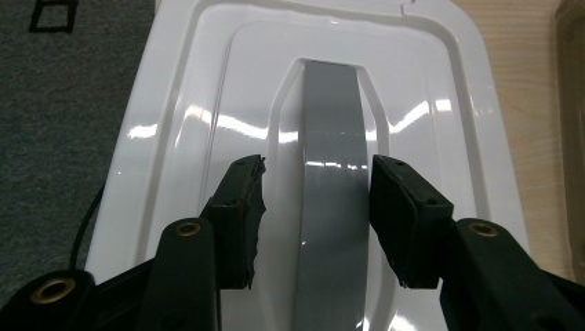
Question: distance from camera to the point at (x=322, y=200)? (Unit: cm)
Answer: Roughly 10 cm

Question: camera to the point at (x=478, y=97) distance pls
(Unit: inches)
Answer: Roughly 6 in

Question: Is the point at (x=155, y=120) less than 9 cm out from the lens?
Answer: No

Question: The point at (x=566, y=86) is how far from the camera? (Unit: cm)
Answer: Roughly 17 cm

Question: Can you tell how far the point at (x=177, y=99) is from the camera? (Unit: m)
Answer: Roughly 0.14 m

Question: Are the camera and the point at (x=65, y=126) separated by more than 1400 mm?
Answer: No

